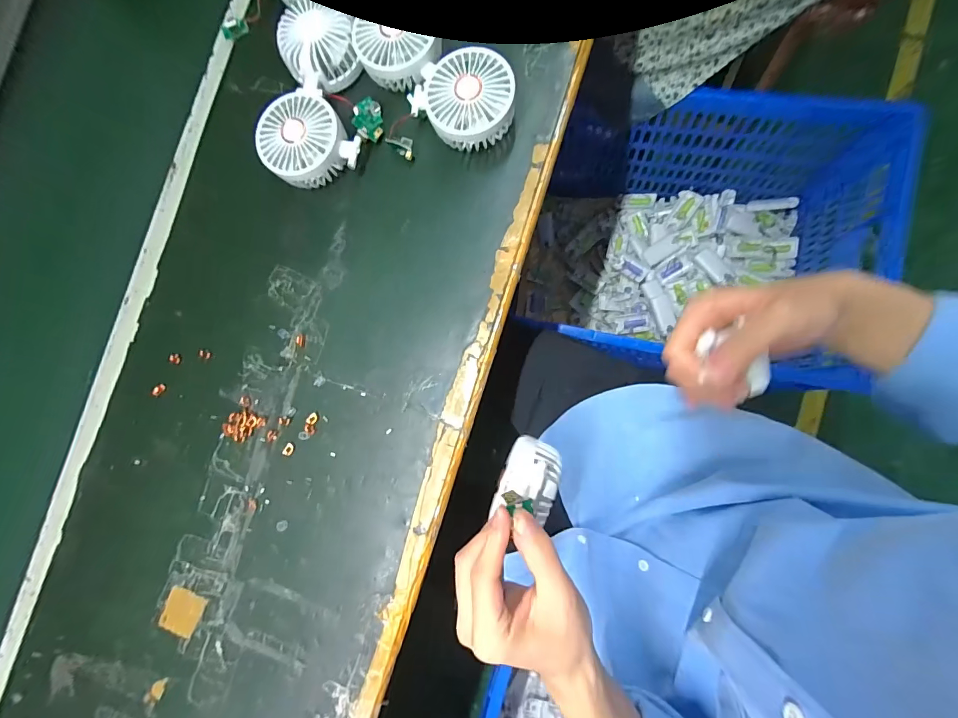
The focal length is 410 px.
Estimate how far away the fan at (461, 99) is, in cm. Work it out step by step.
Endpoints: (407, 97), (515, 97)
Actual span: about 11.1 cm
Span in pixels = 515 - 407 = 108 px
Depth = focal length * actual span / span in pixels = 410 * 11.1 / 108 = 42.1 cm
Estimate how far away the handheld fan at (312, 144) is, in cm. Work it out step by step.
Endpoints: (274, 100), (331, 182)
Actual span: about 10.9 cm
Span in pixels = sqrt((331 - 274)^2 + (182 - 100)^2) = 100 px
Depth = focal length * actual span / span in pixels = 410 * 10.9 / 100 = 44.7 cm
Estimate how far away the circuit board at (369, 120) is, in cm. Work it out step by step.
Endpoints: (368, 96), (369, 141)
Actual span: about 4.9 cm
Span in pixels = sqrt((369 - 368)^2 + (141 - 96)^2) = 45 px
Depth = focal length * actual span / span in pixels = 410 * 4.9 / 45 = 44.6 cm
